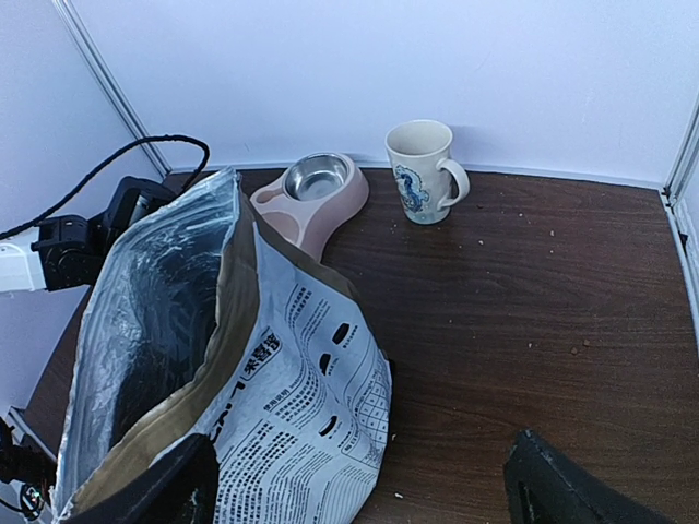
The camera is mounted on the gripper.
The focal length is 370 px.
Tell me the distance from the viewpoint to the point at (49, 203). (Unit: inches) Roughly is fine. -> Looks like 24 inches.
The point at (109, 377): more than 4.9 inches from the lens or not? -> yes
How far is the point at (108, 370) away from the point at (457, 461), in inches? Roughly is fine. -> About 14 inches, straight-line.
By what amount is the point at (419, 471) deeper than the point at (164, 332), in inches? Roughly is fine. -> The point at (419, 471) sits 5 inches further back.
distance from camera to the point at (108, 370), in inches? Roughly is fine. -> Depth: 6 inches.
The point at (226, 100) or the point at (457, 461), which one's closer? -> That would be the point at (457, 461).
